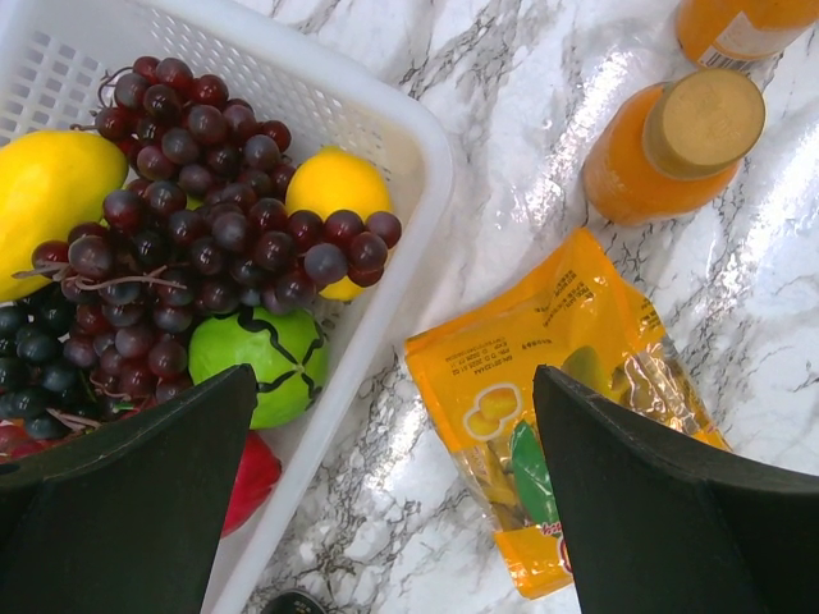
**Question:** The white basket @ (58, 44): how far in front of the fingers, along the direction the hand points? Use a full sentence.
**Answer:** In the pointing direction, the distance still to close between the jaws and the white basket is 21.9 centimeters.

**Question:** fingertips to the small orange juice bottle @ (675, 143) under 7 centimeters? Answer yes or no.
**Answer:** No.

**Question:** The distance from the gripper fingertips to the yellow mango snack bag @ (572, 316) is what? Reply in plain English.
**Answer:** Distance from the fingertips to the yellow mango snack bag: 13.8 centimeters.

**Question:** Is 10 centimeters more than the distance from the fingertips to the lemon @ (337, 179)? Answer yes or no.
**Answer:** No.

**Question:** How much do the fingers need to go left or right to get in line with the white basket? Use a full sentence.
**Answer:** The sideways correction needed to align the end effector with the white basket is 19.6 centimeters to the left.

